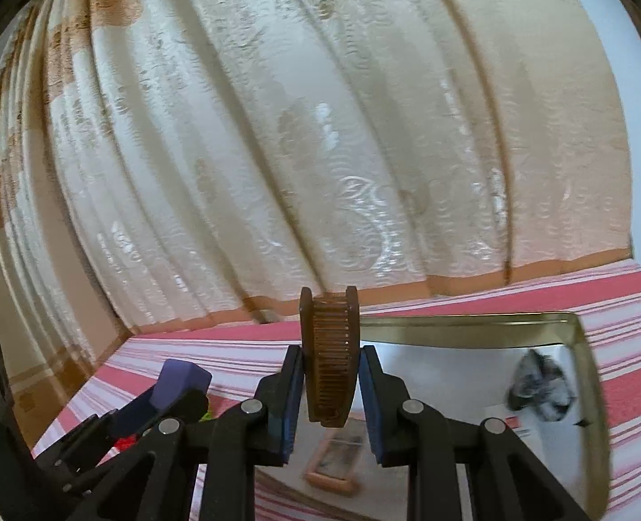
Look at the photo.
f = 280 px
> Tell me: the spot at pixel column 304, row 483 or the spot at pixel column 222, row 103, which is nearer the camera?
spot at pixel column 304, row 483
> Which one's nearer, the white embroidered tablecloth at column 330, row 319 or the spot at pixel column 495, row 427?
not in view
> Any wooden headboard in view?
no
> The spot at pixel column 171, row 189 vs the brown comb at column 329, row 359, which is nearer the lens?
brown comb at column 329, row 359
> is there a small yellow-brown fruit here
no
